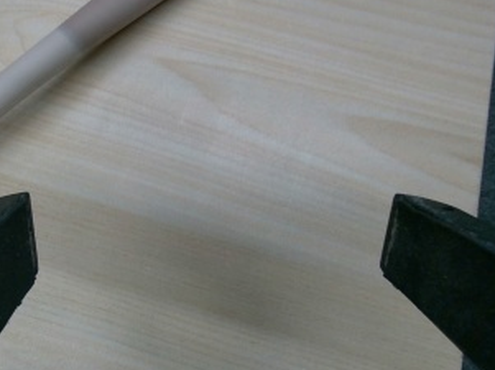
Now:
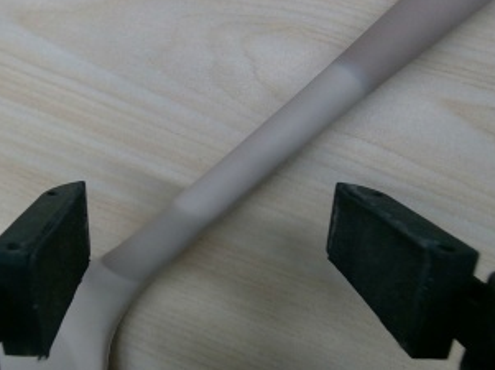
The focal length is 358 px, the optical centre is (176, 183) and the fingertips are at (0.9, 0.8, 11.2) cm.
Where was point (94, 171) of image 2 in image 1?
out of view
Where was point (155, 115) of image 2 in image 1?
out of view
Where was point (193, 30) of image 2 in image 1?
out of view
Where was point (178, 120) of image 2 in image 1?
out of view
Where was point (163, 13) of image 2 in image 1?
out of view
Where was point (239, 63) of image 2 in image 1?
[11, 39]
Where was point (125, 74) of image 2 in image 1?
out of view
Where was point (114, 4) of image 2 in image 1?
out of view
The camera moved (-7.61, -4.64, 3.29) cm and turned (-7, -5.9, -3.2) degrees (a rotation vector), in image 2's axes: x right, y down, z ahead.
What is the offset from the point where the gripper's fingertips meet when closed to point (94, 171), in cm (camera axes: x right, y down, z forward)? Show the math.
Match in image 1: out of view, so can't triangulate
Depth ≈ 12.7 cm
Right of the camera = (x − centre x) × depth ÷ focal length = (94 − 176) × 12.7 ÷ 358 = -2.9 cm
Down from the camera = (y − centre y) × depth ÷ focal length = (171 − 183) × 12.7 ÷ 358 = -0.4 cm
Offset = (right, down, depth) − fingertips = (-2.9, -0.4, 12.7) − (0.9, 0.8, 11.2) = (-3.8, -1.2, 1.5) cm
If I closed now, would that point be between the fingertips? no
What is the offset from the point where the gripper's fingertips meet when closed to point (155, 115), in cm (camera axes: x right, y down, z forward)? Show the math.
Match in image 1: out of view, so can't triangulate
Depth ≈ 12.7 cm
Right of the camera = (x − centre x) × depth ÷ focal length = (155 − 176) × 12.7 ÷ 358 = -0.7 cm
Down from the camera = (y − centre y) × depth ÷ focal length = (115 − 183) × 12.7 ÷ 358 = -2.4 cm
Offset = (right, down, depth) − fingertips = (-0.7, -2.4, 12.7) − (0.9, 0.8, 11.2) = (-1.6, -3.2, 1.5) cm
If I closed now, would that point be between the fingertips? no
